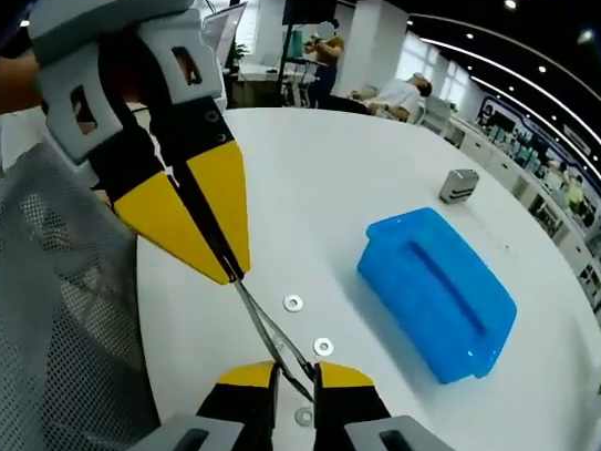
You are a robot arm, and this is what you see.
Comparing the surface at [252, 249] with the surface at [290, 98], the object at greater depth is the surface at [290, 98].
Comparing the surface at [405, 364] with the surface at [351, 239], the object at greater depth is the surface at [351, 239].
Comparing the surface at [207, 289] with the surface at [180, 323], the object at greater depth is the surface at [207, 289].
